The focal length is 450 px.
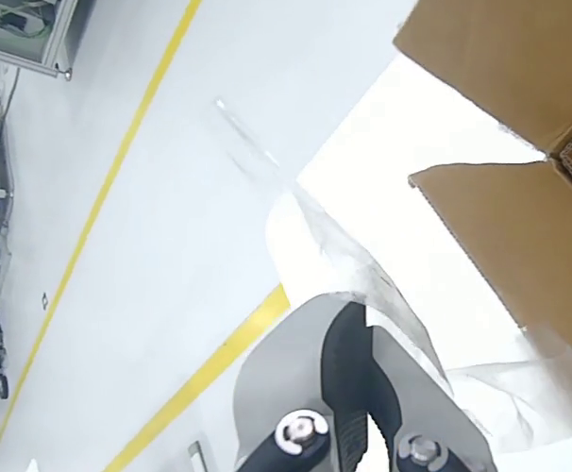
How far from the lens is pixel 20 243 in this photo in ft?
13.677

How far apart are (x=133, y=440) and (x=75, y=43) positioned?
8.331 ft

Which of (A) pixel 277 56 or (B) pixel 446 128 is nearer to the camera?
(B) pixel 446 128

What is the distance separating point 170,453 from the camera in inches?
81.84

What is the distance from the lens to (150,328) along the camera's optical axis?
231.0cm

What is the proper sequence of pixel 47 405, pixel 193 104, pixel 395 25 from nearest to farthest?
pixel 395 25, pixel 193 104, pixel 47 405

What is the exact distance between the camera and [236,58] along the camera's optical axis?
6.466ft

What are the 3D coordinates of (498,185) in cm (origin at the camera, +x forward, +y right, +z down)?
(23.2, 11.1, -2.8)

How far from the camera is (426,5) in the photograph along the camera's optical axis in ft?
0.777

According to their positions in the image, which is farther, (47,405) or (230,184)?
(47,405)

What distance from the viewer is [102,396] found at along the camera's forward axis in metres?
2.687

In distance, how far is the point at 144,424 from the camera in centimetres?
227.8

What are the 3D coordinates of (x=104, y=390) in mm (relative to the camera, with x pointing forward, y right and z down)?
(2673, -1053, 884)

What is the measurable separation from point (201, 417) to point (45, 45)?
257.3 centimetres

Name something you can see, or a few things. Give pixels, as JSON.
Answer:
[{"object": "clear film", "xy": [345, 274]}]

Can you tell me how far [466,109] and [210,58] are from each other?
1.778 metres

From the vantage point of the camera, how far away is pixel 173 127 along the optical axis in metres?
2.297
